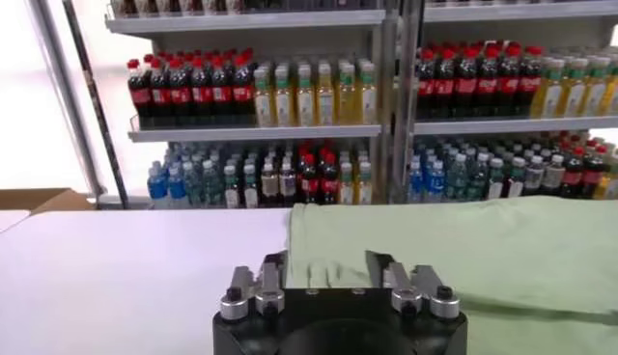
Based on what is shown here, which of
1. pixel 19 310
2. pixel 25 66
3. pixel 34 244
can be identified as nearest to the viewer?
pixel 19 310

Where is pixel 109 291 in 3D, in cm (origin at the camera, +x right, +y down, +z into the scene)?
(-19.1, 10.4, 30.2)

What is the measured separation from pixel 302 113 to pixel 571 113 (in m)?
0.92

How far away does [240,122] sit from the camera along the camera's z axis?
112.3cm

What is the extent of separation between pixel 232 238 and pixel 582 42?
1.68 meters

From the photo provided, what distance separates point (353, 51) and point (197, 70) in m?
0.64

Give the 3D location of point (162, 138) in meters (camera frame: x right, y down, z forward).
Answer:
(-0.517, -0.156, 1.120)

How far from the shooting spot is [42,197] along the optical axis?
1831 mm

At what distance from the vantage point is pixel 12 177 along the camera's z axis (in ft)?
6.33

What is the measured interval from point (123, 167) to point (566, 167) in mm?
2172

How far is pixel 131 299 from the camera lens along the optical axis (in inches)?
11.57

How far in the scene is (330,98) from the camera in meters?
1.08

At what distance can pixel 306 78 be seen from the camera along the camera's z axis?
1.06 metres

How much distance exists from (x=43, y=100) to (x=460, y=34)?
6.921ft

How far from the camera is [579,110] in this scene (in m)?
1.08

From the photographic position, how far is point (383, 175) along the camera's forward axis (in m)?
1.14

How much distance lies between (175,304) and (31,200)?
2158 mm

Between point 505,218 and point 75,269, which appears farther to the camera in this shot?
point 505,218

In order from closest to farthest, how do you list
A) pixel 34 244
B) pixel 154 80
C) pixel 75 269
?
pixel 75 269 < pixel 34 244 < pixel 154 80

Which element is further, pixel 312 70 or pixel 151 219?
pixel 312 70

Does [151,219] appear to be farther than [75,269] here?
Yes

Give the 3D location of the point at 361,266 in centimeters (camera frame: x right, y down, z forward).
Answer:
(5.3, 8.5, 32.4)

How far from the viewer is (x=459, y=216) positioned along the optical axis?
0.40m
